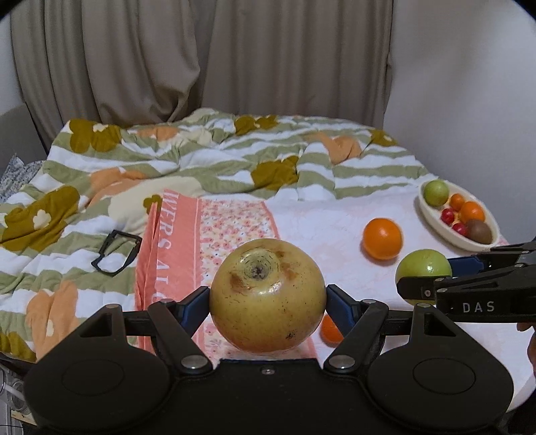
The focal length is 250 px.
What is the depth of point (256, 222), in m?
0.365
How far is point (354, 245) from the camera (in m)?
0.340
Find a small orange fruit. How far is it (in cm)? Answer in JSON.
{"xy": [330, 333], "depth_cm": 22.4}
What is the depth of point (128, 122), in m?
1.070
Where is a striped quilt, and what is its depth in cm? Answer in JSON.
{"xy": [99, 181], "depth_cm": 67.7}
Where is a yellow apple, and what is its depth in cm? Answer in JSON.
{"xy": [268, 287], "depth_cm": 11.7}
